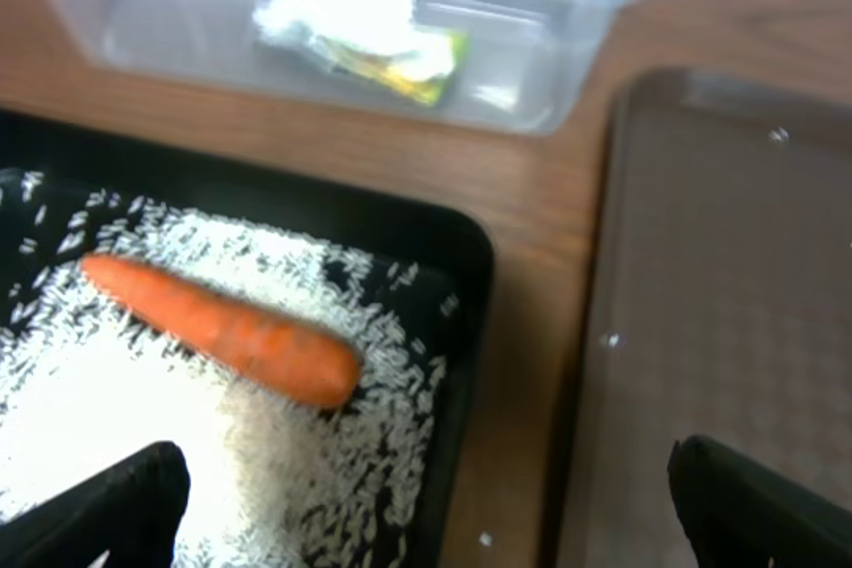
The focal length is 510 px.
- Which side of the fingers is the carrot near (x=278, y=349) on, and how far over?
[A] right by 0.058 metres
[B] left by 0.058 metres
- B
- How far should I advance the hand so its fingertips are level with the carrot near (x=278, y=349)?
[A] 0.059 metres
[B] 0.098 metres
- B
